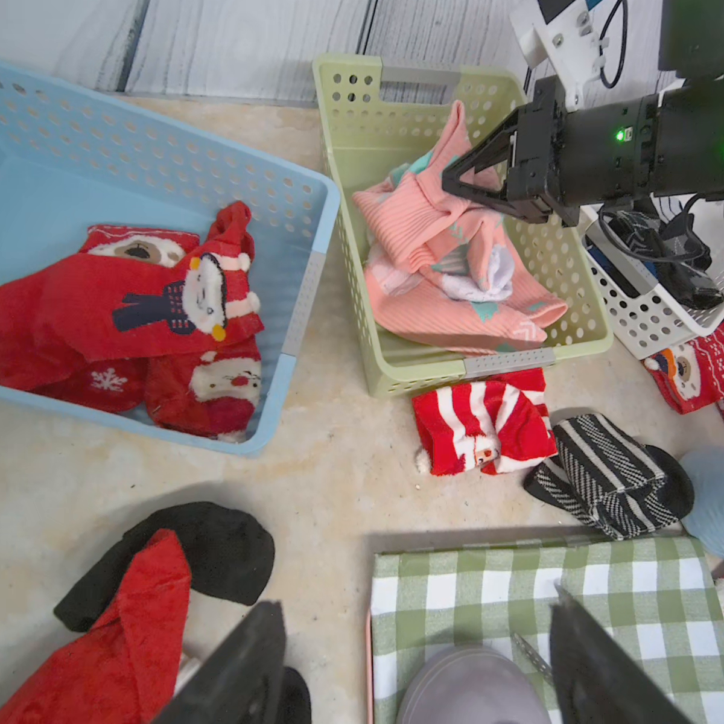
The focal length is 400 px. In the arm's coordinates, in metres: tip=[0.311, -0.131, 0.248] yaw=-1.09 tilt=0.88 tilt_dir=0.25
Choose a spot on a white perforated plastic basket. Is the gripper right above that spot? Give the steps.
White perforated plastic basket: at (651, 325)
Spot straight below the gripper: (326, 573)
Offset right in the picture ≈ 0.299 m
Offset up in the picture ≈ 0.208 m
Picture right, in the arm's axes = (cos(yaw), sin(yaw)) = (cos(-1.09), sin(-1.09)) = (0.462, -0.887)
Picture up, in the arm's axes = (-sin(yaw), cos(yaw)) = (0.887, 0.462)
Move = offset right · picture right + offset up · picture up = 0.299 · (0.462, -0.887) + 0.208 · (0.887, 0.462) = (0.323, -0.169) m
Target = tip + move = (0.311, -0.131) + (0.323, -0.169) = (0.634, -0.300) m
Length of the move = √(0.323² + (-0.169)²) = 0.365 m
Lined up (within 0.02 m)? 0.365 ≥ 0.02, so no
